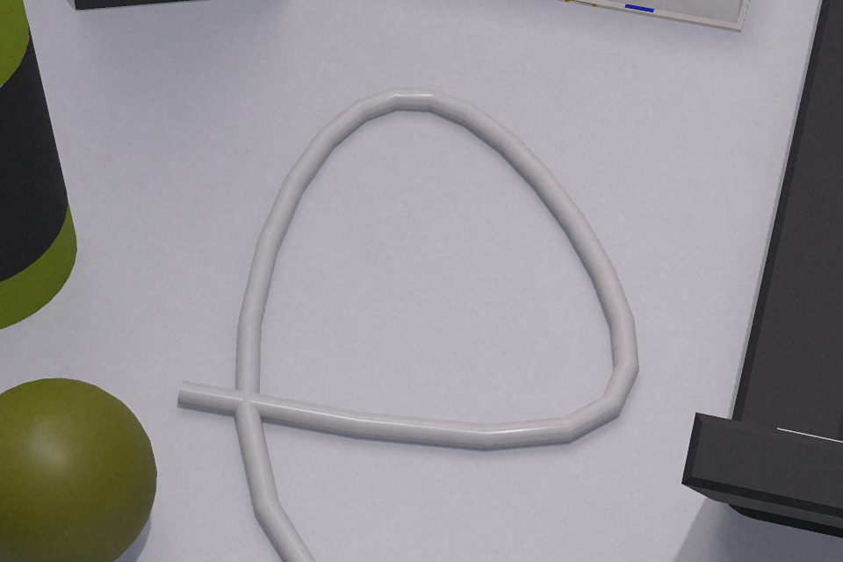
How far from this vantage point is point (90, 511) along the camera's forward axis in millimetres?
375

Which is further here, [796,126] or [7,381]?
[796,126]

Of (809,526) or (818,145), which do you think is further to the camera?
(818,145)

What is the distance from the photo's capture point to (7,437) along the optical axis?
37.6 centimetres

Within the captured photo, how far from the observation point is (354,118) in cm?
47.7

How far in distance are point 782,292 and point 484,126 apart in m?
0.087

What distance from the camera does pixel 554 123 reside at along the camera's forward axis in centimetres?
48.1

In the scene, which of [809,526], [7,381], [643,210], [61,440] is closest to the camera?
[61,440]

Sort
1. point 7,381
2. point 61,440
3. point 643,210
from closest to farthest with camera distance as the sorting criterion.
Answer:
1. point 61,440
2. point 7,381
3. point 643,210

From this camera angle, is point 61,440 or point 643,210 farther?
point 643,210

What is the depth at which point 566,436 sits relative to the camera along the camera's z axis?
417mm

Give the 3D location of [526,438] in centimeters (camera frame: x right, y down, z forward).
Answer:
(2.2, 3.3, 41.6)

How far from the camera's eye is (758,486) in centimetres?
21.6

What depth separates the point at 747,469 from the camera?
8.50 inches

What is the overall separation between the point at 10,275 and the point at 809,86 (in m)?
0.191

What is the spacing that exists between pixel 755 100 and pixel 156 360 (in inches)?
6.30

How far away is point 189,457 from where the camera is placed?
16.51 inches

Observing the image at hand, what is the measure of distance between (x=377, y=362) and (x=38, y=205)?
81 mm

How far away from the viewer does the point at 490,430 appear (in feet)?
1.365

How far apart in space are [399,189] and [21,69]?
0.102m

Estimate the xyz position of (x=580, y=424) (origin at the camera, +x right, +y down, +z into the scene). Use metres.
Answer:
(0.033, 0.030, 0.417)

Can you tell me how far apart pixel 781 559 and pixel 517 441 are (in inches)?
2.33

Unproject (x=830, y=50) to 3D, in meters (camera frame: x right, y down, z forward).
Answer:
(0.098, -0.055, 0.479)
